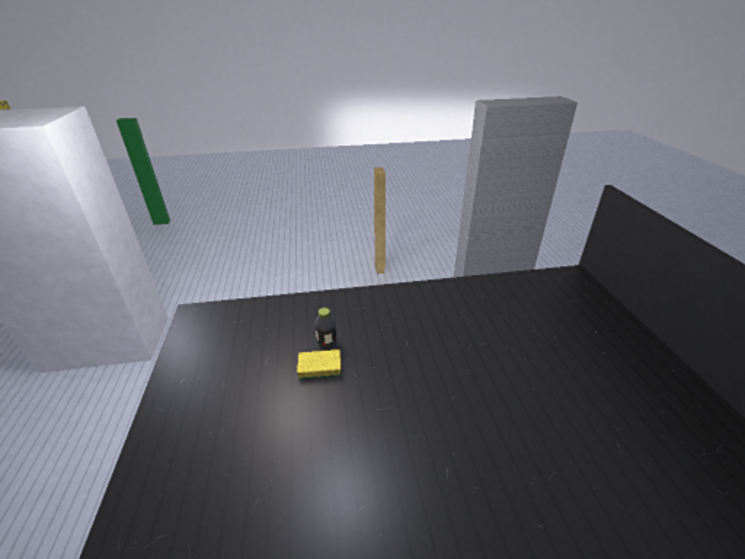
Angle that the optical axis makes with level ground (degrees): 35°
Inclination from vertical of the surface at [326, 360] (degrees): 90°
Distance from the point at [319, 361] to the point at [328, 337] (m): 0.079 m
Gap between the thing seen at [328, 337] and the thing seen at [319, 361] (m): 0.032 m
